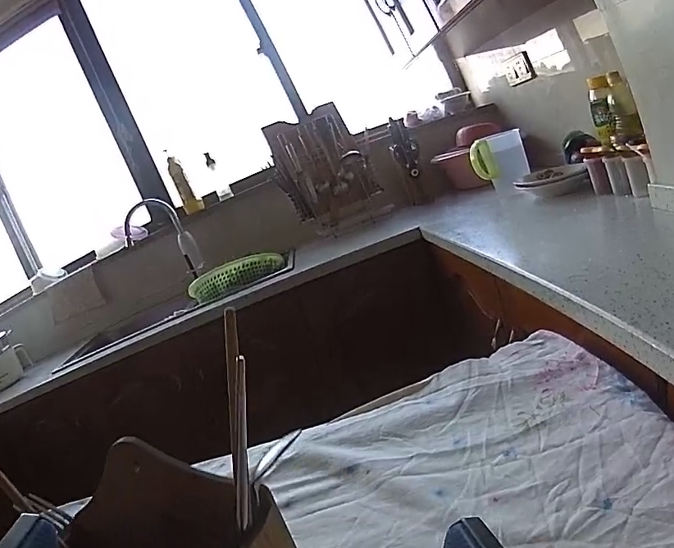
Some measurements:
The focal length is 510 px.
How far back from the lens is the spot at pixel (625,453) in m? Answer in JSON. Answer: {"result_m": 0.32}
The grey counter located at (646,290) is how far from the camera in m? Answer in JSON. Answer: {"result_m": 0.44}
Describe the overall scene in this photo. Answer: This is a tilted view of a kitchen with bright windows above a light speckled counter that turns a corner. A sink with a curved faucet and a green basket is on the left, while utensils, a pitcher, bottles and containers stand along the back and right. In the foreground, a wrinkled, patterned white cloth covers a surface, next to a wooden board and a holder with utensils.
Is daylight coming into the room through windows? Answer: Yes, bright daylight is coming in through the windows.
Camera distance of the spot at pixel (289,230) in m? Answer in JSON. Answer: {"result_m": 1.68}
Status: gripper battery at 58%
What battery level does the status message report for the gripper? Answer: The gripper battery is reported at 58%.
